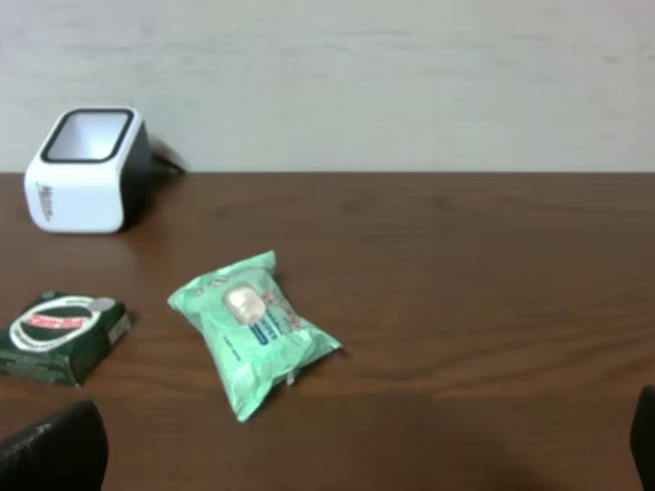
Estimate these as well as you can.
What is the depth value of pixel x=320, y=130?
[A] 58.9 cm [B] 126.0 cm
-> [A] 58.9 cm
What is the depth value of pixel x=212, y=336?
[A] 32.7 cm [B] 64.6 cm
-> [A] 32.7 cm
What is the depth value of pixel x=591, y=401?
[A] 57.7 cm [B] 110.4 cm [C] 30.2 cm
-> [C] 30.2 cm
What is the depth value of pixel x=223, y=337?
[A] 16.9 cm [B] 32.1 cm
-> [B] 32.1 cm
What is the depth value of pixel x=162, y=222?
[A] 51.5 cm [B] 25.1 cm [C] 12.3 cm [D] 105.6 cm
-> [A] 51.5 cm
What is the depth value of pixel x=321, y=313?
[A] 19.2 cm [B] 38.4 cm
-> [B] 38.4 cm
